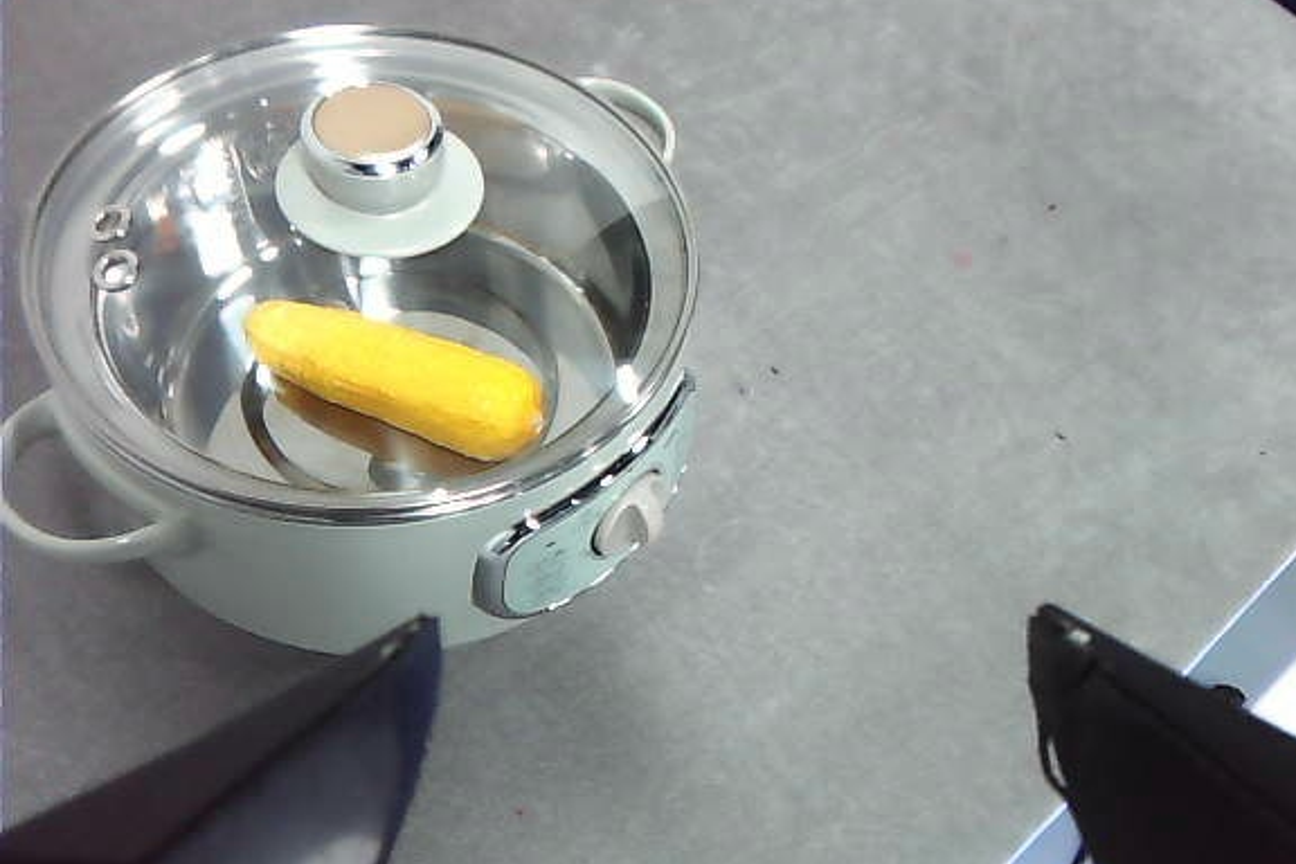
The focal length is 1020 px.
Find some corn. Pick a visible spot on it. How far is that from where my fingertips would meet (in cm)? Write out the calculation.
Where the fingertips would meet: at (736, 644), depth: about 13.3 cm
Corn: at (399, 379), depth: about 41.8 cm
Ahead = object depth - fingertip depth = 41.8 - 13.3 = 28.5 cm
Right of the fingertips: about -13.8 cm
Down from the fingertips: about -5.1 cm
Distance = sqrt(ahead^2 + right^2 + down^2) = sqrt(28.5^2 + (-13.8)^2 + (-5.1)^2) = 32.1 cm
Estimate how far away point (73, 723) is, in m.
0.41
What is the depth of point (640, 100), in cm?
47.9
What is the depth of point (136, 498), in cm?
34.0
